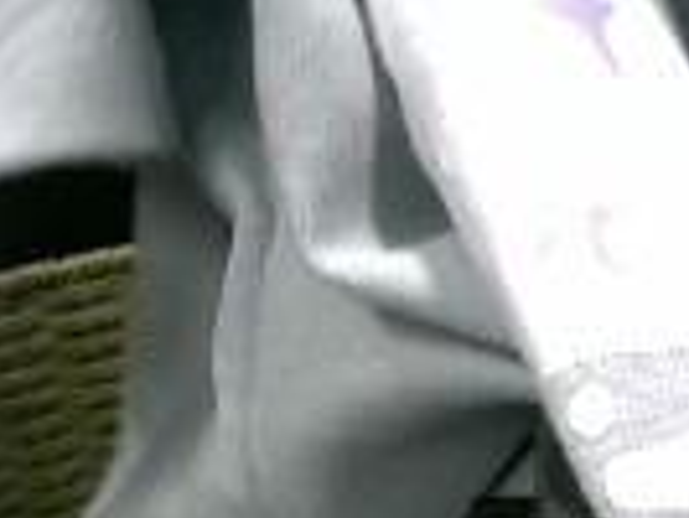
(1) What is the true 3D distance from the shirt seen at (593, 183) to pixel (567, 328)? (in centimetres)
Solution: 1.4 cm
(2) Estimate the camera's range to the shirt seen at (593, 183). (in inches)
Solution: 3.8 in
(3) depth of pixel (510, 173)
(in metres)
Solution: 0.097 m
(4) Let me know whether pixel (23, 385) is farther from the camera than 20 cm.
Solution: yep
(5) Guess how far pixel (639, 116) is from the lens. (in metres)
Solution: 0.100 m
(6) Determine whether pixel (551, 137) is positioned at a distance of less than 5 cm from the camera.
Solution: nope
